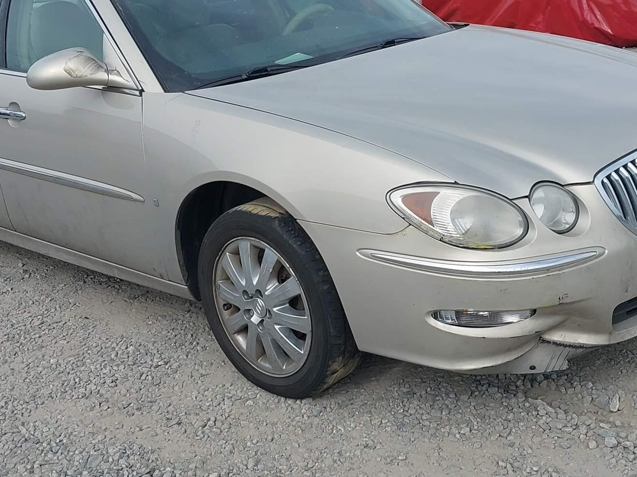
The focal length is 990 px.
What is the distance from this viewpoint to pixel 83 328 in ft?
14.6

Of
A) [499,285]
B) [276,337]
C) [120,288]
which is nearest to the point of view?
[499,285]

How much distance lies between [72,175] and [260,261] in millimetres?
1086

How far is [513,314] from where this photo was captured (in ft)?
9.88

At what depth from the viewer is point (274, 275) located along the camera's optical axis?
3419mm

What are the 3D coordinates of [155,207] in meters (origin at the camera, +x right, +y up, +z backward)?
(-0.61, 0.12, -3.77)

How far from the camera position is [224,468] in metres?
3.26

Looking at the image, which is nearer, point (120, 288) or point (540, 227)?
point (540, 227)

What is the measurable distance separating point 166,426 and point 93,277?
1.64 meters

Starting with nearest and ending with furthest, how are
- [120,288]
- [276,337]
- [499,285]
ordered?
[499,285], [276,337], [120,288]

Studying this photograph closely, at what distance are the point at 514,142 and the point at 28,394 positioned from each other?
6.86 feet

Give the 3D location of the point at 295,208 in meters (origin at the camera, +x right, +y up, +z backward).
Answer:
(-0.08, 0.10, -3.24)

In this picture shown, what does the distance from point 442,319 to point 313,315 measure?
0.46 meters

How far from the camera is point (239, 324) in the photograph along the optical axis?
363cm

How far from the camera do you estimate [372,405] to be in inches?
139

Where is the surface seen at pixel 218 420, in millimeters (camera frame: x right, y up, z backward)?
(-346, -635, -3546)

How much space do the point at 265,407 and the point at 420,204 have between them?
3.41 ft

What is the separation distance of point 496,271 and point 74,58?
183 cm

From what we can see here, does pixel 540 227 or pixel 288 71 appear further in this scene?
pixel 288 71

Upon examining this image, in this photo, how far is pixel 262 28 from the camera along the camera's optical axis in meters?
4.10

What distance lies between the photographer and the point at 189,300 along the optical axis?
4.29 metres

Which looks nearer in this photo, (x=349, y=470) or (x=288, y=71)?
(x=349, y=470)

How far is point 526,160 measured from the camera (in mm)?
3077
